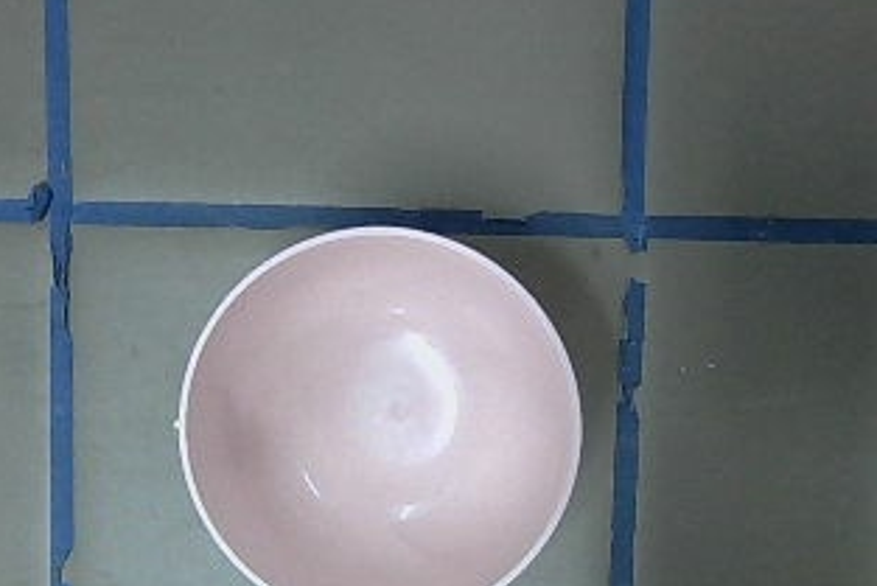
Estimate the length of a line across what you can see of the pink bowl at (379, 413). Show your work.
Real size ≈ 14.7 cm
Edge pixels: (180, 427), (578, 427)
Apparent size = 578 - 180 = 398 px
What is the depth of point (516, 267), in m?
0.539
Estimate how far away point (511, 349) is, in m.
0.504
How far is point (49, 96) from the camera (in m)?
0.536
